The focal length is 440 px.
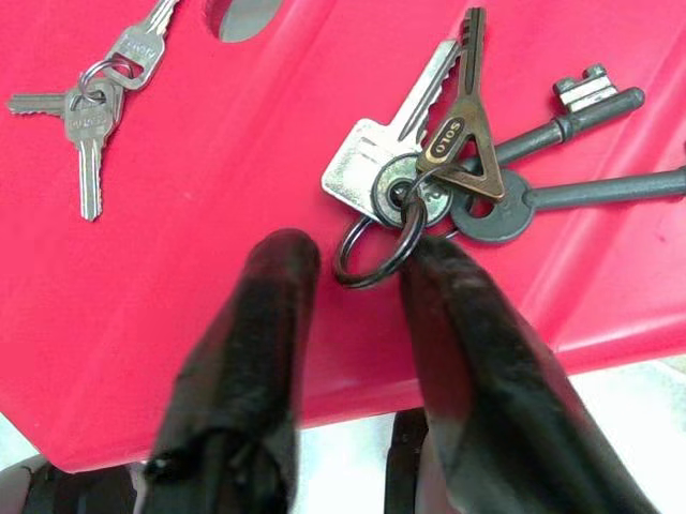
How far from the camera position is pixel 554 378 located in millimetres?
62

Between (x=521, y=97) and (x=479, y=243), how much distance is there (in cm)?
3.8

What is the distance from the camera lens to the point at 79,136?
0.453ft

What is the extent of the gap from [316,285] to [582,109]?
0.239ft

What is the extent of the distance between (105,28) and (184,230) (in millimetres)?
80

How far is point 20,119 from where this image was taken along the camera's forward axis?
0.500 feet

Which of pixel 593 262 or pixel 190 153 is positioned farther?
pixel 190 153

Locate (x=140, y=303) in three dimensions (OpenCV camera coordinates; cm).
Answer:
(-6.0, 1.6, 13.0)

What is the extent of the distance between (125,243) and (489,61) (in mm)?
116

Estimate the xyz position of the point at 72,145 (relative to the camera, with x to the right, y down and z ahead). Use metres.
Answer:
(-0.090, -0.036, 0.144)

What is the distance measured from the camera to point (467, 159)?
99 mm

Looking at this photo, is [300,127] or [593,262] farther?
[300,127]

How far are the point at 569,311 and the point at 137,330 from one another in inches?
4.63

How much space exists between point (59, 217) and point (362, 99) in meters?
0.107

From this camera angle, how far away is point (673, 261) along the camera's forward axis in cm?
9.1

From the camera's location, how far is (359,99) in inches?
4.61

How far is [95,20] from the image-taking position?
147 mm

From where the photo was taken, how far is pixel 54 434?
136 millimetres

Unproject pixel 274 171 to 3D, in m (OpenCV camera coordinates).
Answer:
(-0.018, -0.023, 0.121)

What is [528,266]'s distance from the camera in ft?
0.316

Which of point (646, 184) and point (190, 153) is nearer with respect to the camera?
point (646, 184)
